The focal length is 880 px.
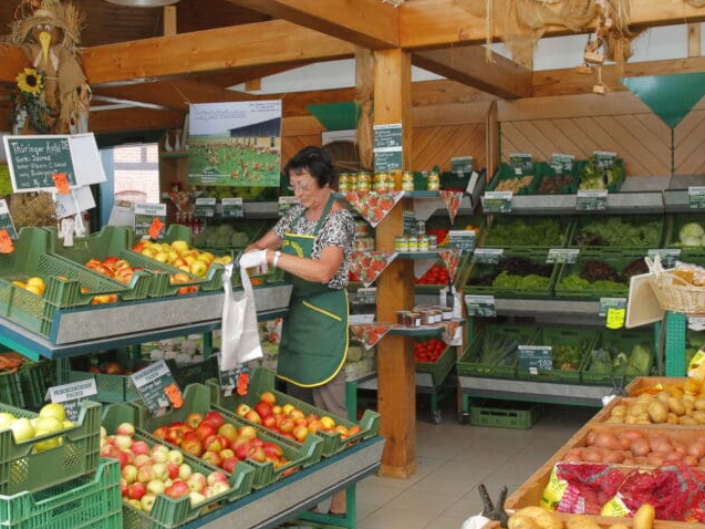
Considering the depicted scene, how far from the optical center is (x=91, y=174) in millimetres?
4583

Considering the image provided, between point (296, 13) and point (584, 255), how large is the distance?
364cm

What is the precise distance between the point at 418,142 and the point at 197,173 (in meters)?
2.93

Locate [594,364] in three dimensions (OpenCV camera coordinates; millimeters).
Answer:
(1807, 744, 6659)

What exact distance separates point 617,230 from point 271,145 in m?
2.92

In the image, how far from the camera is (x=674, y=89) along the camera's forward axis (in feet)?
23.2

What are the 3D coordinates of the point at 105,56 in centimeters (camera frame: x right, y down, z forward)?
(-191, -161, 673)

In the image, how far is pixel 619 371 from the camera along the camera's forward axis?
21.5ft

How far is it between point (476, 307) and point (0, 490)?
4.76 metres

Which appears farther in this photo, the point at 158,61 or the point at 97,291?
the point at 158,61

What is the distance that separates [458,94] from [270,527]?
609cm

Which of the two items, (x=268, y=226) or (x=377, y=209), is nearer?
(x=377, y=209)

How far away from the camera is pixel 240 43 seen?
6.14 meters

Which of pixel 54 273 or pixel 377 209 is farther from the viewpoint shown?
pixel 377 209

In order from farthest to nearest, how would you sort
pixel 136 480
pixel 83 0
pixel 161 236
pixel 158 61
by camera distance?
pixel 83 0, pixel 158 61, pixel 161 236, pixel 136 480

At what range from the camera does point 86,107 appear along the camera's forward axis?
6449mm

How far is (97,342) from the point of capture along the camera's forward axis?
359cm

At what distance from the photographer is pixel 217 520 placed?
341 cm

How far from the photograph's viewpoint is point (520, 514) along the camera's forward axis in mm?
2560

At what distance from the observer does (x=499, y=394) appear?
699 cm

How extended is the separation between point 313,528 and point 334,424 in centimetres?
58

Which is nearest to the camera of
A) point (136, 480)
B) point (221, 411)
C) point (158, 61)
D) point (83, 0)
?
point (136, 480)

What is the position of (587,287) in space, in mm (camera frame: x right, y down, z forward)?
(1819, 173, 6893)
